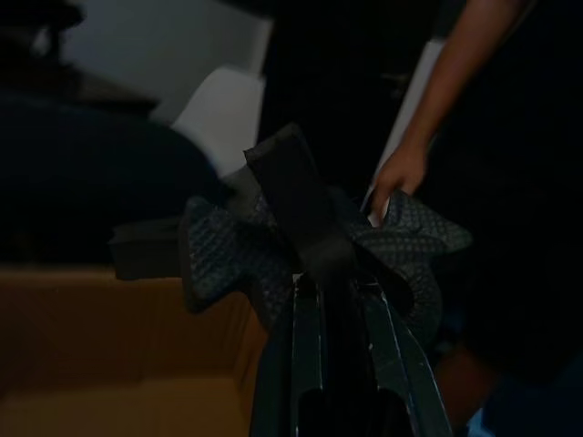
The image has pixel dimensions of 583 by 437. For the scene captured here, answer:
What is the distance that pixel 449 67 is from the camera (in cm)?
55.7

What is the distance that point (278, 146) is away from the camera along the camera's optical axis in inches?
4.13

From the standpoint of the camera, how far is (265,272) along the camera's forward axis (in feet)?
0.37

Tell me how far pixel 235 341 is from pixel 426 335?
0.42 metres

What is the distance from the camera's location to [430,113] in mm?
563

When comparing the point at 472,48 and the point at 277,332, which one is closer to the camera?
the point at 277,332

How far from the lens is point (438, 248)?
11.9 cm

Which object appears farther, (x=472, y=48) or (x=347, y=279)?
(x=472, y=48)

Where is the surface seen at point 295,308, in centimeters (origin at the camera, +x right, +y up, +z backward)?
(0.0, -2.1, -8.7)

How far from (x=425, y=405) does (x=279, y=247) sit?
0.07m

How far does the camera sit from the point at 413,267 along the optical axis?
0.369 feet

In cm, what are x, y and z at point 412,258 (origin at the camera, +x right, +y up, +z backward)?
(3.6, -1.2, -11.4)

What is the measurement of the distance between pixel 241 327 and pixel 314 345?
0.43 meters

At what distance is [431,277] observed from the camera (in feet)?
0.37

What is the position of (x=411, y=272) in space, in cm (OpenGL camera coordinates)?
(3.5, -1.6, -11.2)

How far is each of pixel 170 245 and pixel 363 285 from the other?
2.78 inches

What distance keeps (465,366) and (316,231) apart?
77.4 centimetres

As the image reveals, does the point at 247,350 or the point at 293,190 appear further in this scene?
the point at 247,350

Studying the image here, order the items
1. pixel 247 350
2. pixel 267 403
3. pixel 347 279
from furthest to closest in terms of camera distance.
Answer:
pixel 247 350, pixel 347 279, pixel 267 403

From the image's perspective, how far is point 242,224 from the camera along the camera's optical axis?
0.397 feet

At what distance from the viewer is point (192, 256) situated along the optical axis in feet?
0.36

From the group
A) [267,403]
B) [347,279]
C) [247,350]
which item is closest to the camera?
[267,403]
